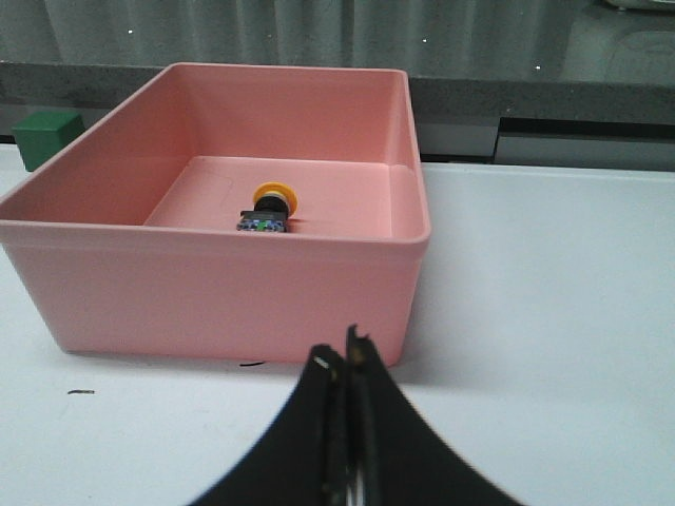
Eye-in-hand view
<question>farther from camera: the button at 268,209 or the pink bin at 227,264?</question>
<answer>The button is the more distant one.</answer>
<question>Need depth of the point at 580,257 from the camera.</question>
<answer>About 42.9 cm.</answer>
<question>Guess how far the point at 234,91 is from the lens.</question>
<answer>53.6 cm from the camera.</answer>
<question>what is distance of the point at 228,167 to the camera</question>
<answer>The depth is 55.7 cm.</answer>
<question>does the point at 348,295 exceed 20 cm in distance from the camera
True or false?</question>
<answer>true</answer>
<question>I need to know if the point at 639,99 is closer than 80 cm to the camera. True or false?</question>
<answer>true</answer>
